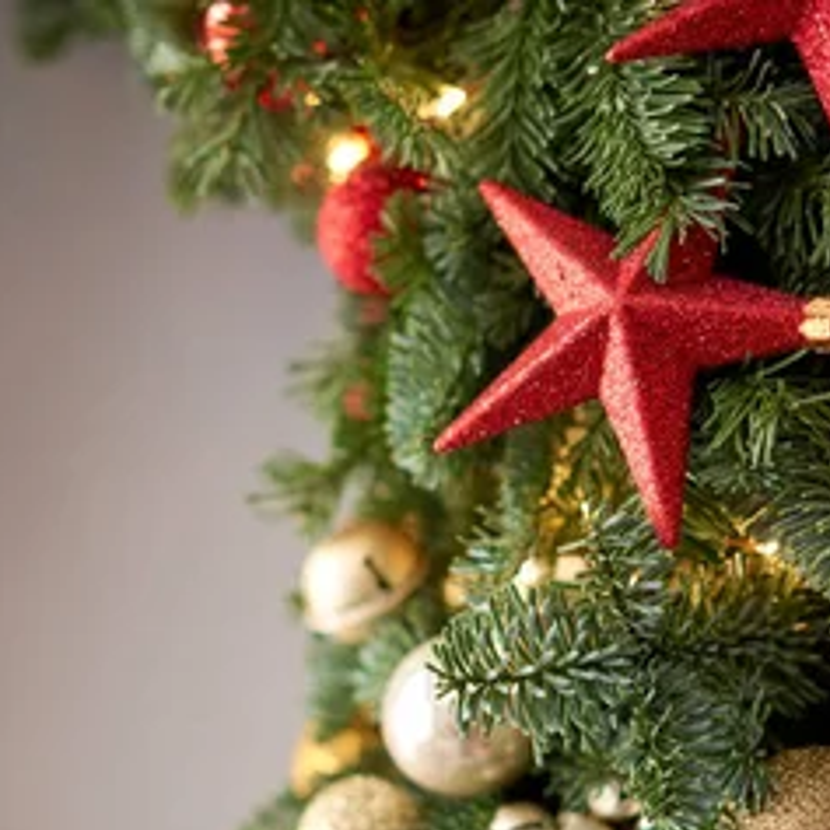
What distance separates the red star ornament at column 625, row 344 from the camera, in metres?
Depth: 0.697 metres.
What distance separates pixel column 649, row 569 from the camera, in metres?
Depth: 0.714 metres.
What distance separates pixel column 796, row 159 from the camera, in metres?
Depth: 0.712 metres.
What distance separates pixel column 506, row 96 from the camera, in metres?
Depth: 0.738 metres.
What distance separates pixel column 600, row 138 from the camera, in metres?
Depth: 0.717 metres.
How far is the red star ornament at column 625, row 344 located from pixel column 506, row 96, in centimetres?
9.0 centimetres
